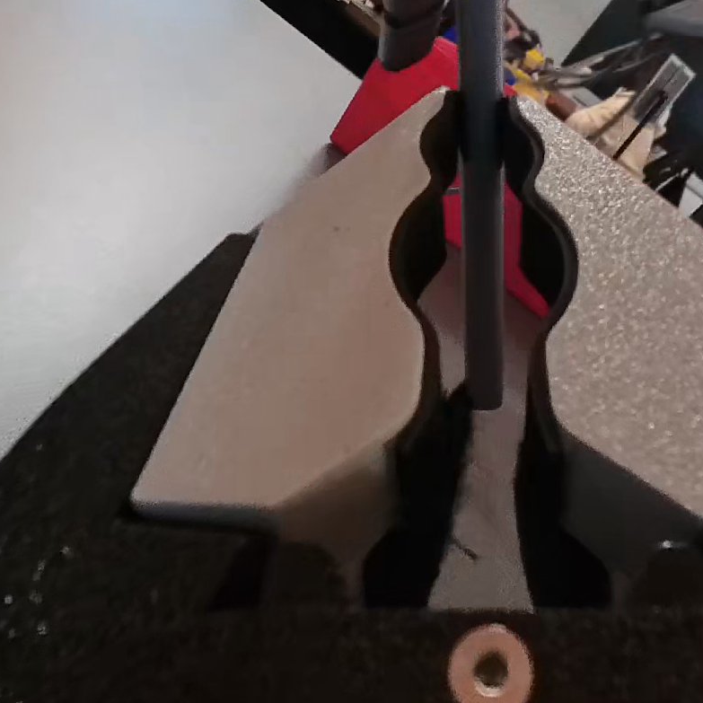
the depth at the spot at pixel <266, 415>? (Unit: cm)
7.8

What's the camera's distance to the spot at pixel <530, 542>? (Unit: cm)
26.9

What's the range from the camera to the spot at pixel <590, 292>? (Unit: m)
0.084

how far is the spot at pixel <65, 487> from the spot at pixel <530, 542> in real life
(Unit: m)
0.219

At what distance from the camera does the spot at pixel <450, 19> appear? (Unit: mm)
355

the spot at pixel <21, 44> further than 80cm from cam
no

